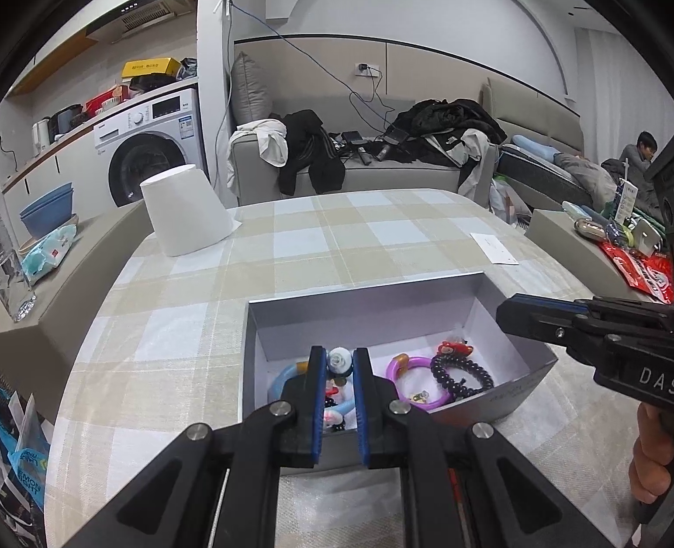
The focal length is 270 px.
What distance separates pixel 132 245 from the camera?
16.50 inches

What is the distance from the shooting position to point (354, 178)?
43.91 inches

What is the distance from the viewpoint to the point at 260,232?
39.8cm

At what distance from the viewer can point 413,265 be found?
315mm

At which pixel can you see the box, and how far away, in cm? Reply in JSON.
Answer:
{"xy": [380, 308], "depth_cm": 19.1}

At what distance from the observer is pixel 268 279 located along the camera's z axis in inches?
11.70

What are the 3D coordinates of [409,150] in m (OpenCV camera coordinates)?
(0.368, -0.638, 1.240)

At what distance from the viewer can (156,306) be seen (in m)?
0.258

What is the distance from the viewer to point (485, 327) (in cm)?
19.2

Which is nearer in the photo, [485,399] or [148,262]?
[485,399]

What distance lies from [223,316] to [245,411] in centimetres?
15.6

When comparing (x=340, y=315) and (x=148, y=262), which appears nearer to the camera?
(x=340, y=315)

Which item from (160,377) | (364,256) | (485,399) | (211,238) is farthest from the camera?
(211,238)

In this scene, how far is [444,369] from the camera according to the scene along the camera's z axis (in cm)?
18.1

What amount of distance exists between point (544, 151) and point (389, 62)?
1308 mm

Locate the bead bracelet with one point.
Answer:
(463, 376)

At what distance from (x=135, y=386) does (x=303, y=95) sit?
175.7 centimetres

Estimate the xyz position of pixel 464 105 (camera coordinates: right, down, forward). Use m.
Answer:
(0.703, -0.950, 1.159)

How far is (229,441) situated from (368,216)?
41.0cm
